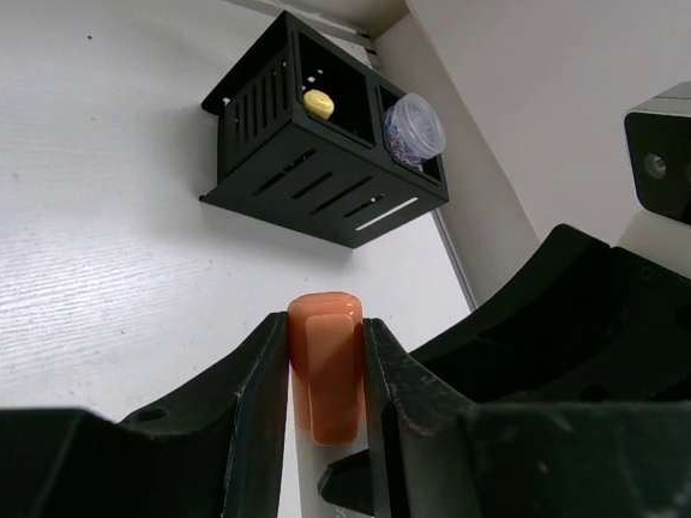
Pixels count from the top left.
| estimated depth of the point at (325, 403) | 144 millimeters |
| the point at (182, 264) camera depth | 370 millimeters |
| distance from the point at (325, 403) to the point at (104, 128) | 320 millimeters |
| camera distance the point at (374, 22) minus the point at (158, 0) | 302 millimeters |
| the point at (6, 209) vs the point at (314, 175) nearer camera | the point at (6, 209) |
